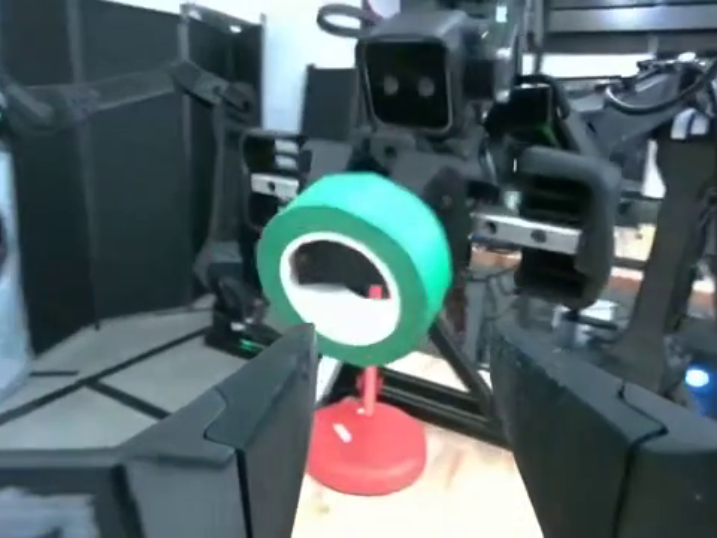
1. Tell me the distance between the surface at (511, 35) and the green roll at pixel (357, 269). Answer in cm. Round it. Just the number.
16
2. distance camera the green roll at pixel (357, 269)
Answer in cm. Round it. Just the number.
17
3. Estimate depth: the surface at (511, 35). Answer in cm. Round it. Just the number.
25
